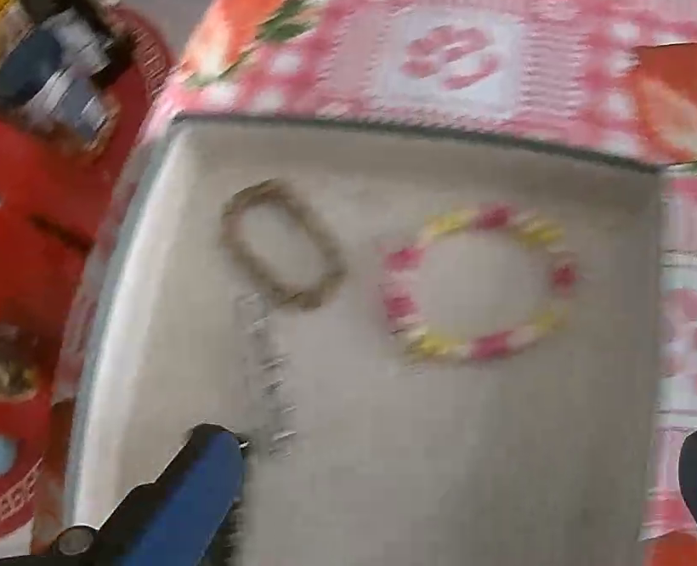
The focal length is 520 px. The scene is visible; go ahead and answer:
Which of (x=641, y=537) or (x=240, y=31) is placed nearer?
(x=641, y=537)

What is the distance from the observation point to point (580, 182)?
0.190 metres

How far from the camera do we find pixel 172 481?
8.9cm

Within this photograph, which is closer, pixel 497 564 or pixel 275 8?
pixel 497 564

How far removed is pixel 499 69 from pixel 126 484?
0.262 m

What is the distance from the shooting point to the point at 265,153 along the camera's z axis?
229 mm

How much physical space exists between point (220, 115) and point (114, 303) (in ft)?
0.299

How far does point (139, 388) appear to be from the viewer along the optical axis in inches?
8.64

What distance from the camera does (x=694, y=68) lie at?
8.38 inches

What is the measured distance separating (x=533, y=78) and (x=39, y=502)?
313 mm

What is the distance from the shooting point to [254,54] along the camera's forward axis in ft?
0.886

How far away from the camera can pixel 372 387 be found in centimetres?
19.6

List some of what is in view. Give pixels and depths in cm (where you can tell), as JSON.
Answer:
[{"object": "smooth grey felt tray", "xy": [366, 548], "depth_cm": 17.9}, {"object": "pink-and-yellow beaded bracelet", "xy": [482, 285]}]

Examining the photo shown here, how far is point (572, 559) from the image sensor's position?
0.161 meters

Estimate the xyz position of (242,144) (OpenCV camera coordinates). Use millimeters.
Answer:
(-49, -61, 227)

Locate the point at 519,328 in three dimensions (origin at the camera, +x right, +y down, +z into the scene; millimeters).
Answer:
(64, 17, 189)

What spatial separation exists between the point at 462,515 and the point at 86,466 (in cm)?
15.2

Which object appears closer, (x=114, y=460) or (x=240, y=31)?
(x=114, y=460)
